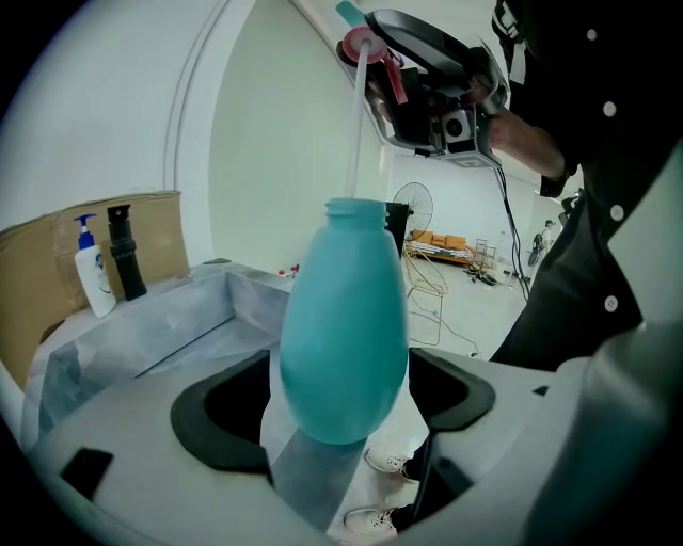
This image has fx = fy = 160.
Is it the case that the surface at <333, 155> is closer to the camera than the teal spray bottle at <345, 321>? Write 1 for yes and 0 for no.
0
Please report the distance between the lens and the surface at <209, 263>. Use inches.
15.1in.
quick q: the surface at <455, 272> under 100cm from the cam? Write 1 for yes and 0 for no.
0
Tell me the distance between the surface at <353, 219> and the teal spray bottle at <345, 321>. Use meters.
0.047m.
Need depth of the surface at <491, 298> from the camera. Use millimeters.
1961mm.
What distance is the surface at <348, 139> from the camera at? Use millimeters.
1457mm.
